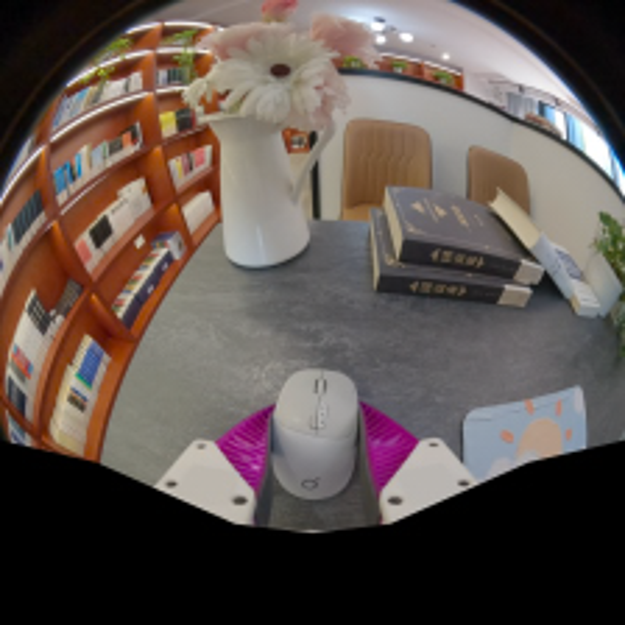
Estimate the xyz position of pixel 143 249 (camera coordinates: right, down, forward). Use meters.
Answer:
(-1.191, -0.436, 1.367)

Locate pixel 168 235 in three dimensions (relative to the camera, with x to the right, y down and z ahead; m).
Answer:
(-1.023, -0.538, 1.450)

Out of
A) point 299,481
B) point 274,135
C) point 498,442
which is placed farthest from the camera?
point 274,135

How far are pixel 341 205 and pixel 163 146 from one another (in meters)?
1.182

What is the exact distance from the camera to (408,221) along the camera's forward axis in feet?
0.859

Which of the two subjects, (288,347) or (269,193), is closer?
(288,347)

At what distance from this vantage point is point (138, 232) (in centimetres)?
102.1

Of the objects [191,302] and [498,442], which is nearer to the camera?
[498,442]

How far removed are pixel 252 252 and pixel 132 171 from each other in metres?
1.589

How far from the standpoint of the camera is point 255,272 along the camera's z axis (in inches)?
12.48

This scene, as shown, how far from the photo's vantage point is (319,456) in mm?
117

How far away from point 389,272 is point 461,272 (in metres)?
0.096

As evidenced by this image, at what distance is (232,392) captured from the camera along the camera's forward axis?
8.16 inches

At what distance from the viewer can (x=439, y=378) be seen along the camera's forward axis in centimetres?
20.4

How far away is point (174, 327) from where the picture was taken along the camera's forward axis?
260 millimetres

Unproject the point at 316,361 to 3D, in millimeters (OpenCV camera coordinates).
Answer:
(3, 46, 226)

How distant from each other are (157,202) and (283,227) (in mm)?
1533

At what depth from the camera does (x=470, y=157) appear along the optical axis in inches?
24.66

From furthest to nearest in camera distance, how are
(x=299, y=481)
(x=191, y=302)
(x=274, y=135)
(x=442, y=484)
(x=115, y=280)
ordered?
(x=115, y=280) > (x=191, y=302) > (x=274, y=135) > (x=299, y=481) > (x=442, y=484)

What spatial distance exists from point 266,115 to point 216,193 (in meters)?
2.236

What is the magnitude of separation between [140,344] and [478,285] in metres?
0.420

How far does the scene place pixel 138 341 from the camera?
3.507 ft

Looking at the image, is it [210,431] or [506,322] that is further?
[506,322]
